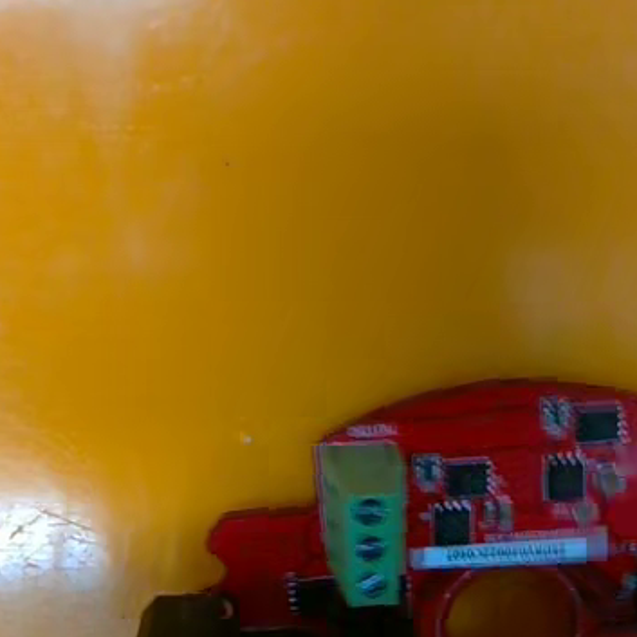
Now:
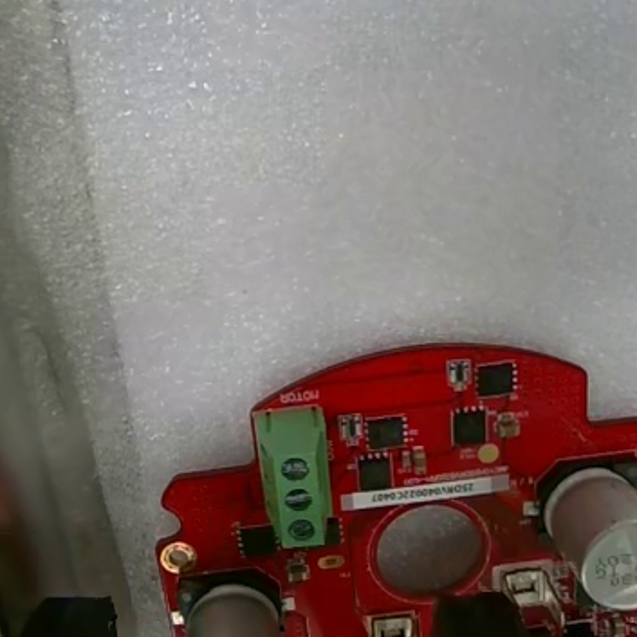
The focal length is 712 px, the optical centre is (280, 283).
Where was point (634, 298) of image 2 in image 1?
out of view
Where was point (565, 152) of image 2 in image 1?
out of view
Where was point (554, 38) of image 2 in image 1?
out of view
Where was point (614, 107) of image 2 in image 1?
out of view
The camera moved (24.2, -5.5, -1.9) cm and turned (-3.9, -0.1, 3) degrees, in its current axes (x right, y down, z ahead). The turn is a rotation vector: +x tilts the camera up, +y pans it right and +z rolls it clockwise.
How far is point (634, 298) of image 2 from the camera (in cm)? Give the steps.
Match in image 1: out of view, so can't triangulate
Depth by eye ≈ 11.2 cm
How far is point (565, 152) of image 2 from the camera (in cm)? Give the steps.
Match in image 1: out of view, so can't triangulate
Depth by eye ≈ 10.2 cm
